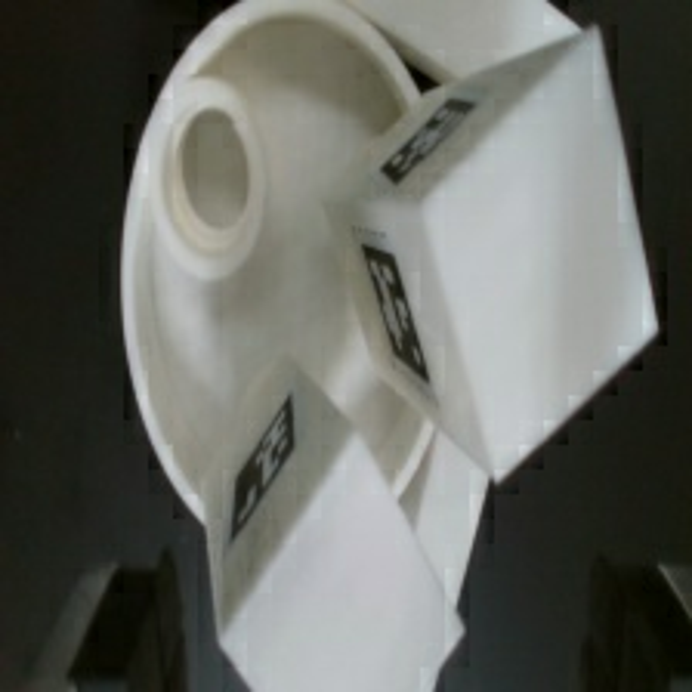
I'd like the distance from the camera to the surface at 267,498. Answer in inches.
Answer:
4.3
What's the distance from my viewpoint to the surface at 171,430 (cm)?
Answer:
15.8
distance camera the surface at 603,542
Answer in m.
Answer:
0.210
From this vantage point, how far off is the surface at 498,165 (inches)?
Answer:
3.5
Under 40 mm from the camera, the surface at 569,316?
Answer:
No.
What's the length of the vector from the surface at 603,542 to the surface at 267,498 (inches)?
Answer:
6.4
